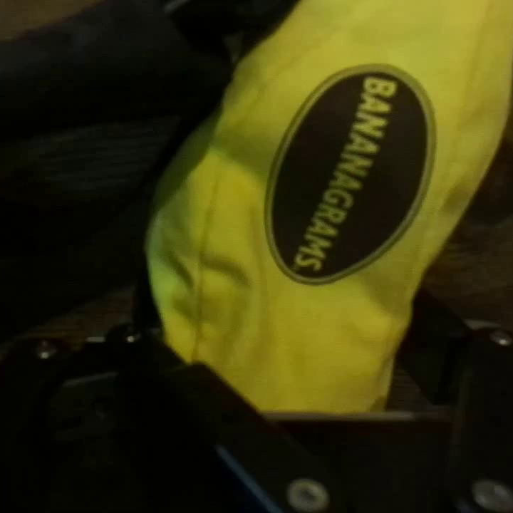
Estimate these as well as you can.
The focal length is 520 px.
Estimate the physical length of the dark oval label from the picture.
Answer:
Roughly 50 millimeters.
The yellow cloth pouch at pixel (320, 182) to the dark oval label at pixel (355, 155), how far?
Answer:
Roughly 9 millimeters.
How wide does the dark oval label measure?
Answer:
Roughly 33 millimeters.
